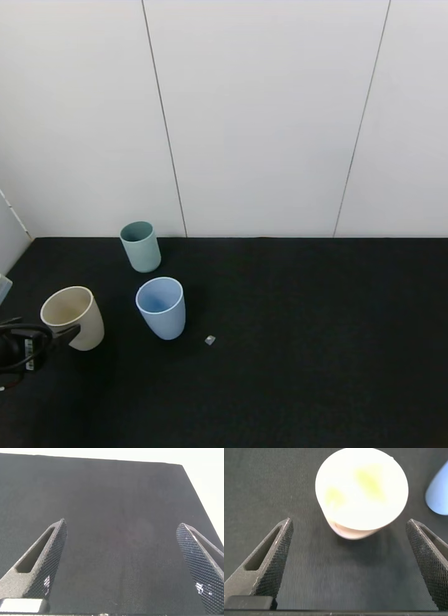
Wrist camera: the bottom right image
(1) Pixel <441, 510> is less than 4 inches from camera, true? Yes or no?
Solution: no
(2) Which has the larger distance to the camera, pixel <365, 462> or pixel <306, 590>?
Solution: pixel <306, 590>
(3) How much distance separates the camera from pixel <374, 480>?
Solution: approximately 6 inches
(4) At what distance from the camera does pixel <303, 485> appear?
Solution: approximately 10 inches
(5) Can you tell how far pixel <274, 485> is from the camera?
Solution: approximately 10 inches
